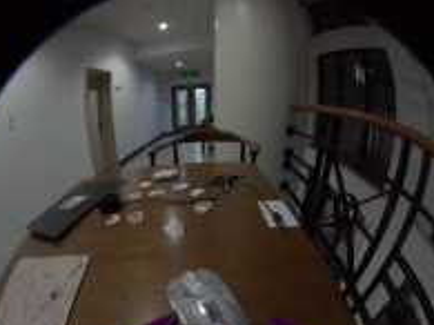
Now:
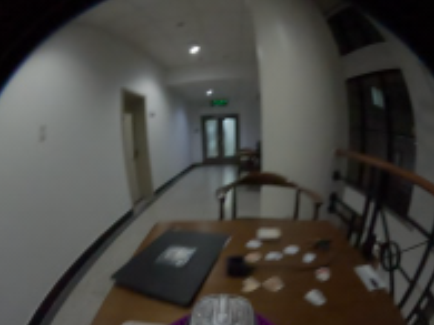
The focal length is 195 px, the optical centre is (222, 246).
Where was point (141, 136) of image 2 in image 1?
[106, 110]
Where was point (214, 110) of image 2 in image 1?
[185, 80]
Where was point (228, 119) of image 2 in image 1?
[199, 88]
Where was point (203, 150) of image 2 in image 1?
[173, 119]
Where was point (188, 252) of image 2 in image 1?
[83, 197]
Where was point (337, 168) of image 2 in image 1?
[291, 123]
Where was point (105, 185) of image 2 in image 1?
[67, 160]
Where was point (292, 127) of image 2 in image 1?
[242, 85]
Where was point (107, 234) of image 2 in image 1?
hidden
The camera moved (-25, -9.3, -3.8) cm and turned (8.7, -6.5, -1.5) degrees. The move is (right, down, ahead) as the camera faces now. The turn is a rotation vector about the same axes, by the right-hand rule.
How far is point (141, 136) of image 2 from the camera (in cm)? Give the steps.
Same point in image 1: (106, 110)
Lens distortion: too large to triangulate
Depth ~ 293.4 cm
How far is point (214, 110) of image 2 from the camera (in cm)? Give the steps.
Same point in image 1: (185, 80)
Lens distortion: too large to triangulate
Depth ~ 551.6 cm
